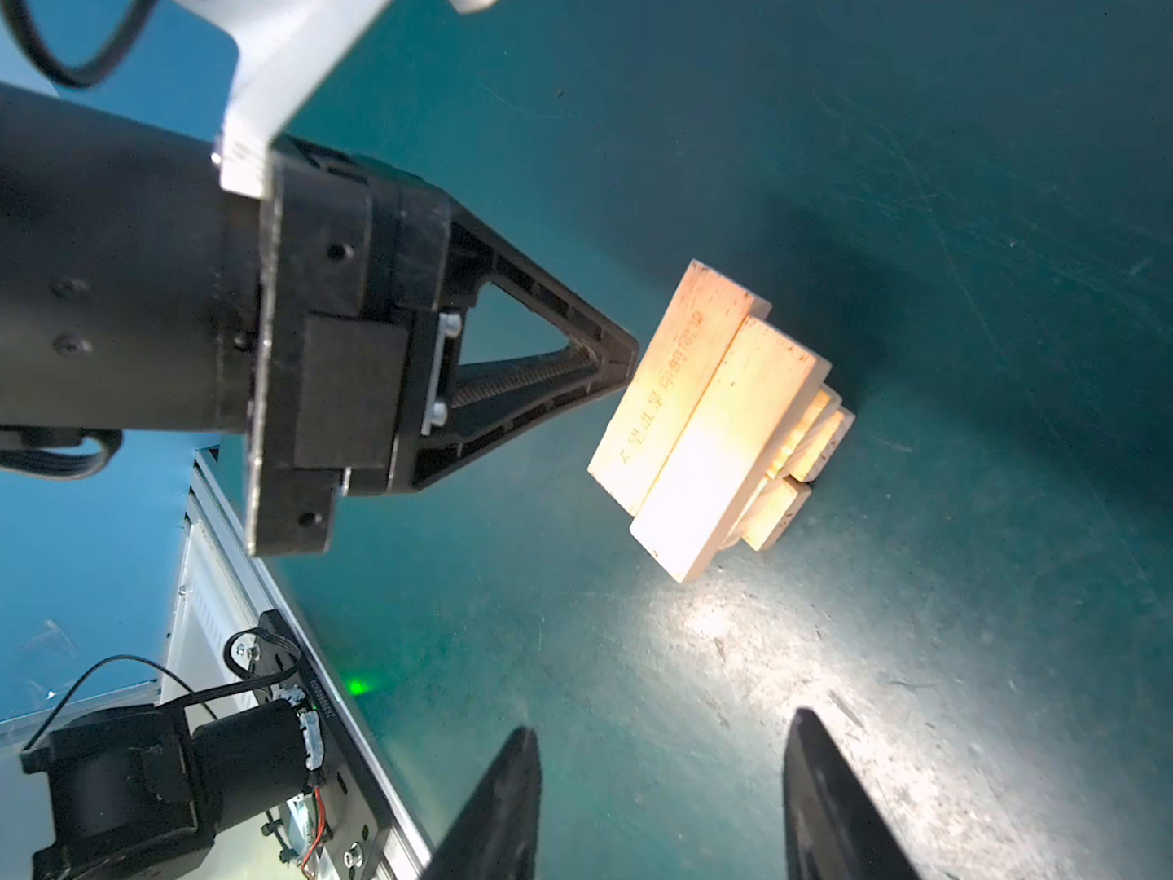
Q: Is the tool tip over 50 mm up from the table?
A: yes
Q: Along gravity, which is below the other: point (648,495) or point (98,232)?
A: point (648,495)
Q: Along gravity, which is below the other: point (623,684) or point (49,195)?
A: point (623,684)
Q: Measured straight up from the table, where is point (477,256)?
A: 112 mm
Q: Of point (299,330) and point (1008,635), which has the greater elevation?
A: point (299,330)
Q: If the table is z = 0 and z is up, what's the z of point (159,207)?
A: 162 mm
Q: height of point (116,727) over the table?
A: 110 mm
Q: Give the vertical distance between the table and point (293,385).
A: 148 mm
